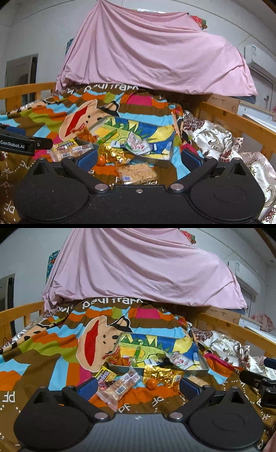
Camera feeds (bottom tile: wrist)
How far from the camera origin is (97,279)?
2.530ft

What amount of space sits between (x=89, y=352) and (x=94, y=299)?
0.424 metres

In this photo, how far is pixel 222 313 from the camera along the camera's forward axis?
26.31 inches

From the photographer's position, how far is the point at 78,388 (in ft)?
0.313

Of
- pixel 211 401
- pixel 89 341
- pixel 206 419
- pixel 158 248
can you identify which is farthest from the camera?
pixel 158 248

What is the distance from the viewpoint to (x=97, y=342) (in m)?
0.492

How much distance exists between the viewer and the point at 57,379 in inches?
11.07

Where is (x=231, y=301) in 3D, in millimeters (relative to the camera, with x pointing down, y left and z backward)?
(-342, -687, -719)

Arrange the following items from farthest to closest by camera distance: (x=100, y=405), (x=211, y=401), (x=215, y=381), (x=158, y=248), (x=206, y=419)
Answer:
(x=158, y=248), (x=215, y=381), (x=100, y=405), (x=211, y=401), (x=206, y=419)

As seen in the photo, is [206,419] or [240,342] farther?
[240,342]

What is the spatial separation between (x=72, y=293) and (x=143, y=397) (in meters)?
0.840

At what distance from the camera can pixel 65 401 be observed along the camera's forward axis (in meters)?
0.080

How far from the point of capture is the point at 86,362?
1.331 feet

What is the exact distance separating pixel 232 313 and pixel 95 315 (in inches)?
30.78

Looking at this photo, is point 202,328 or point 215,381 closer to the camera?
point 215,381

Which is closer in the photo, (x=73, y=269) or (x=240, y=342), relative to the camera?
(x=240, y=342)

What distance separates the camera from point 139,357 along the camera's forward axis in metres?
0.506

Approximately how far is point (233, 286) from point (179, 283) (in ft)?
1.632

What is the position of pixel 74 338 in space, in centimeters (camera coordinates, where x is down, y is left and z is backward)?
(-3.9, 25.8, -46.8)

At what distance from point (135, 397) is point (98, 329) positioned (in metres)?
0.359

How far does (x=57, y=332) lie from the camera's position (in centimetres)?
44.7

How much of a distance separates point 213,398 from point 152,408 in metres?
0.226

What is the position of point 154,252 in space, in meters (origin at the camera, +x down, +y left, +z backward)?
(-0.671, -0.109, -0.716)
